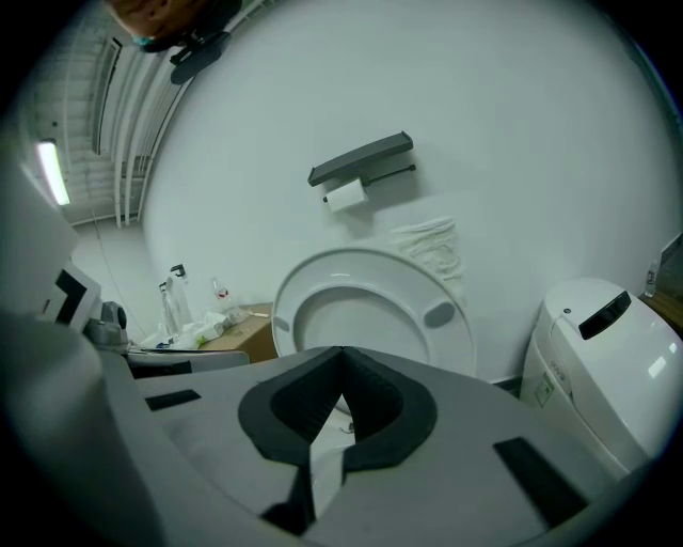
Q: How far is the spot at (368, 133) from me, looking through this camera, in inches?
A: Around 15.2in.
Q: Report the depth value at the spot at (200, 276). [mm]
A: Around 980mm.
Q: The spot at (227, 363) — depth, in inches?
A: Around 4.0in.
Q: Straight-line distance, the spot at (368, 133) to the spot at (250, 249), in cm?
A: Around 65.7cm.
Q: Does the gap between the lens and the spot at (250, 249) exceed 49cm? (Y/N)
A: Y.
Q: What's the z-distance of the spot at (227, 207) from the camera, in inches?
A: Around 25.9in.
